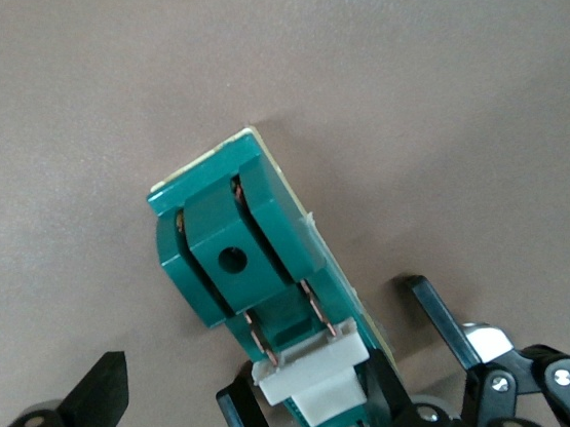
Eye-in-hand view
the switch at pixel (237, 241) camera range: 5 in
depth to the surface at (525, 168): 6 in
nearest pick (the lever at pixel (314, 380), the surface at (53, 277)): the lever at pixel (314, 380)
